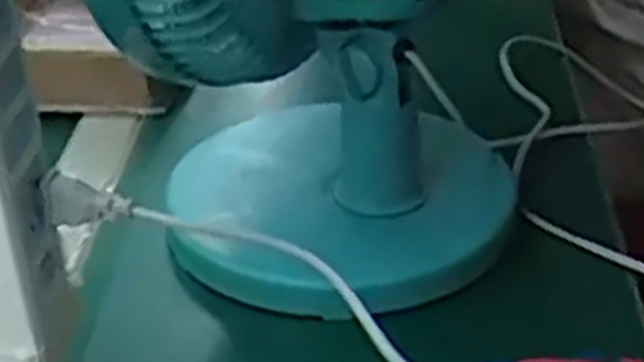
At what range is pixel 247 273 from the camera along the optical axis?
573mm

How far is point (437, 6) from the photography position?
0.550 metres

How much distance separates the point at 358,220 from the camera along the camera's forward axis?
1.973 feet

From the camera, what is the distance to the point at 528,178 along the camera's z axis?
28.56 inches

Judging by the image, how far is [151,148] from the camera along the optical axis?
0.763 metres

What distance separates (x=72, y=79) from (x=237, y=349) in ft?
0.905

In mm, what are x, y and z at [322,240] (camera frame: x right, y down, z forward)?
(0, 33, 599)

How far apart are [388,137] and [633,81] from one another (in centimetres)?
69.7

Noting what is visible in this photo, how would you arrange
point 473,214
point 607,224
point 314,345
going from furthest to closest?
1. point 607,224
2. point 473,214
3. point 314,345

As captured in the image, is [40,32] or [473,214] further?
[40,32]

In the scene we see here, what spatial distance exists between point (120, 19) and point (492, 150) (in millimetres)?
248

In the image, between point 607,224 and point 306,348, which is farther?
point 607,224

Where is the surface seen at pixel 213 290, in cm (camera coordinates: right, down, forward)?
(-5.8, 5.8, 58.3)

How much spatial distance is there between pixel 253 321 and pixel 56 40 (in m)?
0.341

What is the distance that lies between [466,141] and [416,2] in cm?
12.2

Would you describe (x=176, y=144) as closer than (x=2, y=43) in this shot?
No

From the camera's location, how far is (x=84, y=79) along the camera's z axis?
2.481ft

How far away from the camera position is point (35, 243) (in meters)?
0.454

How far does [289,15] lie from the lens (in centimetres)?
55.5

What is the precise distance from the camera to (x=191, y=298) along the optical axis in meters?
0.591

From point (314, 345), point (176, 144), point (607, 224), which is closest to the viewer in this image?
point (314, 345)

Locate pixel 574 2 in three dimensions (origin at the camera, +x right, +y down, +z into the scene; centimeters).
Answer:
(29.0, -20.6, 126.3)

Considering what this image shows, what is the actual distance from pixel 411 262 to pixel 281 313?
8.1 cm
